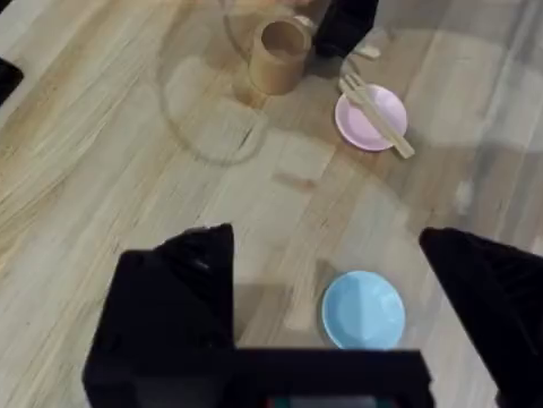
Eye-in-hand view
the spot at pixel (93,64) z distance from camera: 44.4 centimeters
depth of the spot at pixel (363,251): 42.5 centimeters
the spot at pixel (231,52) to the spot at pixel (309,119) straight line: 11.9 centimeters
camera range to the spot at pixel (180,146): 43.0 centimeters
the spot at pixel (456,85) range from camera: 50.0 centimeters
